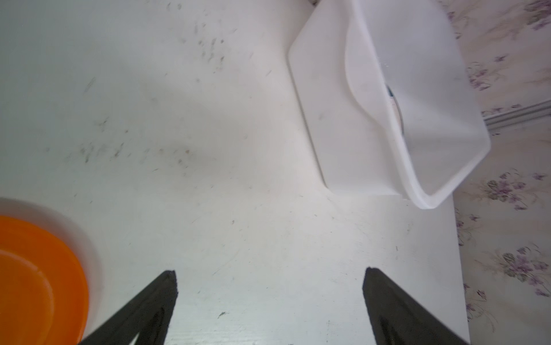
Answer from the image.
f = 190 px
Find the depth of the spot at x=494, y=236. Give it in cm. 60.2 cm
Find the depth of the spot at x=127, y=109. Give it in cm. 20.8 cm
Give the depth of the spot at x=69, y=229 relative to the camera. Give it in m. 0.167 m
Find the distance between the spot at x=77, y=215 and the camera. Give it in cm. 17.2 cm
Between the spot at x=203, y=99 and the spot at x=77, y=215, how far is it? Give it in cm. 17.1 cm
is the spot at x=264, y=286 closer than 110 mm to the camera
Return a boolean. false
